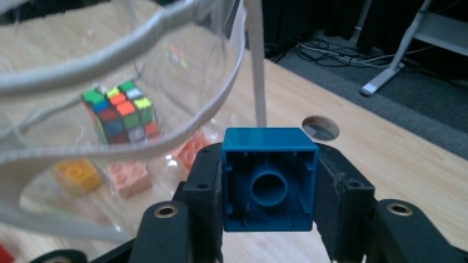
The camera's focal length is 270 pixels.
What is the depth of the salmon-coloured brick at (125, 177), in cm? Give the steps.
Physical size ≈ 3.3 cm
Opposite edges: (113, 183), (145, 170)
Apparent size = √((145 - 113)² + (183 - 170)²) = 35 px
Distance from the camera = focal length × physical size / apparent size = 270 × 3.3 / 35 = 25.5 cm
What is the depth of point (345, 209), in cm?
7.2
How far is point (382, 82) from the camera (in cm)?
160.6
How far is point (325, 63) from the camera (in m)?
1.775
